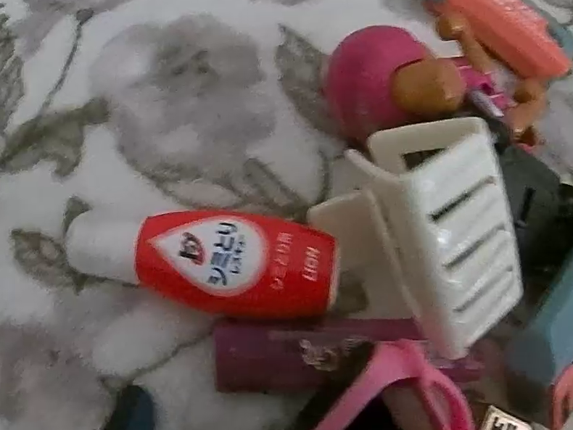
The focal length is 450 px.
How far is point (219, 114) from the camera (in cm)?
14.2
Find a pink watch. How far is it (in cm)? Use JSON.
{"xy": [376, 368], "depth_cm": 9.7}
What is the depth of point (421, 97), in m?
0.11
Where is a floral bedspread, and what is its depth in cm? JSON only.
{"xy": [109, 4], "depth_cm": 15.4}
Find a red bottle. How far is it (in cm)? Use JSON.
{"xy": [226, 263], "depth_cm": 11.1}
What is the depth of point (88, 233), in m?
0.12
